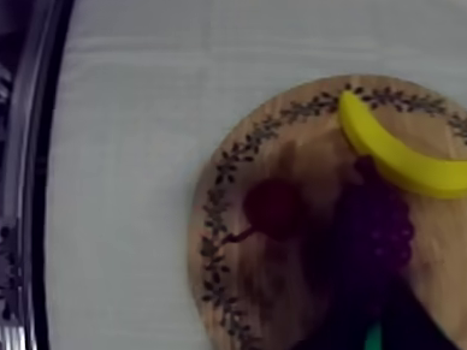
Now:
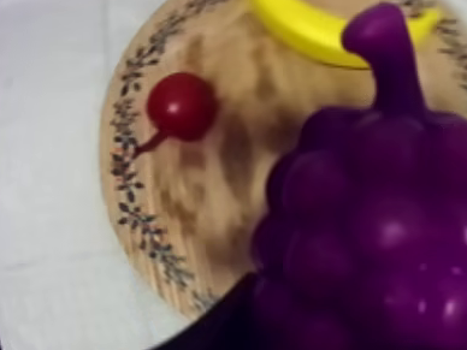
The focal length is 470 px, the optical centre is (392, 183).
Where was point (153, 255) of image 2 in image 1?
[231, 332]
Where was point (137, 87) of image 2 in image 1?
[231, 179]
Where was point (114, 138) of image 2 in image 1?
[206, 222]
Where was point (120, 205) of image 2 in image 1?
[206, 283]
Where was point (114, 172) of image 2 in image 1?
[203, 253]
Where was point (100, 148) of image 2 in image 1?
[190, 226]
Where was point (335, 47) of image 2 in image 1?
[412, 178]
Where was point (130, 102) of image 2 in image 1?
[223, 192]
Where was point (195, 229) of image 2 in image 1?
[272, 316]
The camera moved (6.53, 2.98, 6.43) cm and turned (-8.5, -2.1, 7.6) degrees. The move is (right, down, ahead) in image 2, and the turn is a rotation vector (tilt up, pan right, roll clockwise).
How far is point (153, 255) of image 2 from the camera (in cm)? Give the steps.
Match in image 1: (231, 332)
Lens distortion: too large to triangulate
Estimated depth ≈ 29.1 cm
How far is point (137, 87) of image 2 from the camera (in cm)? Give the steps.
Match in image 1: (231, 179)
Lens distortion: too large to triangulate
Estimated depth ≈ 29.8 cm
